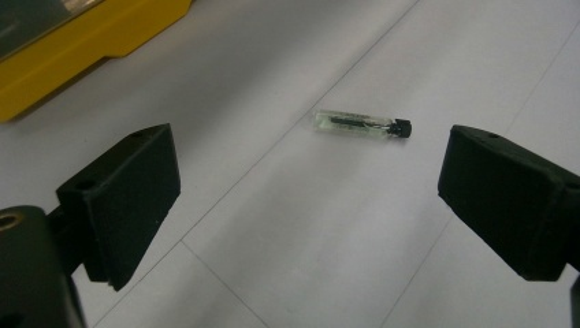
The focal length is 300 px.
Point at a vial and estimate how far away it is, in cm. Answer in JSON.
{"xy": [380, 127], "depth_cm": 16.0}
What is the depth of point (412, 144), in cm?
16.2
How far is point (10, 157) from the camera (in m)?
0.15
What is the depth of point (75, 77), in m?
0.17
